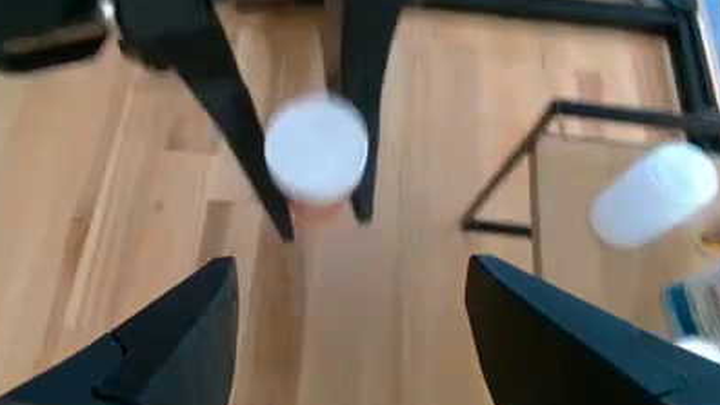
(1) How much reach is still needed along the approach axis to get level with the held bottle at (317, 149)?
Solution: 0.057 m
